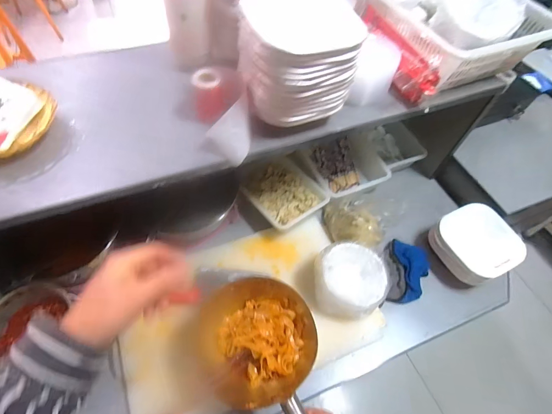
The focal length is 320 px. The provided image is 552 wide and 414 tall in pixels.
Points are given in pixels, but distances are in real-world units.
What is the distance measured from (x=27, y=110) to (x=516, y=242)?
103.1 cm

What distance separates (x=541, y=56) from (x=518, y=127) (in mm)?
780

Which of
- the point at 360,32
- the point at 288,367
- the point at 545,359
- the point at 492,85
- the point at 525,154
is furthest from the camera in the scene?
the point at 545,359

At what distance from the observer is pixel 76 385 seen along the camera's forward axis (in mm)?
286

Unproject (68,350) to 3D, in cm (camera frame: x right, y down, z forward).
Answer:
(-18.8, 13.0, 28.4)

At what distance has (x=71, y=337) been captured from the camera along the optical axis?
0.289 m

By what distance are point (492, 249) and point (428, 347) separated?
0.811 metres

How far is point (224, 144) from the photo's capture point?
557 millimetres

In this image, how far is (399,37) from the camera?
68.5 centimetres

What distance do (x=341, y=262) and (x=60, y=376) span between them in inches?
21.95

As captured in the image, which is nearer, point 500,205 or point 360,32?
point 360,32

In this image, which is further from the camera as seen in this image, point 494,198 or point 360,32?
point 494,198

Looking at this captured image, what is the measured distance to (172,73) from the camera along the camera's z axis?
2.496ft

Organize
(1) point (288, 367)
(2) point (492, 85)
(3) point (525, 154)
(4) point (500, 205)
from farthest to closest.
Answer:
(3) point (525, 154) > (4) point (500, 205) > (2) point (492, 85) > (1) point (288, 367)

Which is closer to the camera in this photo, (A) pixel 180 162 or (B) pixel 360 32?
(B) pixel 360 32

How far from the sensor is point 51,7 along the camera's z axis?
7.103ft

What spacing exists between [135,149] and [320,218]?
1.696 ft

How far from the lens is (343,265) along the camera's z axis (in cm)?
72.1

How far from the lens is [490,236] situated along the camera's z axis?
785 mm

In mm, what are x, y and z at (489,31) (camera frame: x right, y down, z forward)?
(442, -365, 694)

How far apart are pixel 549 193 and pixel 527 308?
93.7cm

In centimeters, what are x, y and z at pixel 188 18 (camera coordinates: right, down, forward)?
(-15.9, -34.0, 58.2)

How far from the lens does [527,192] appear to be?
0.894 metres
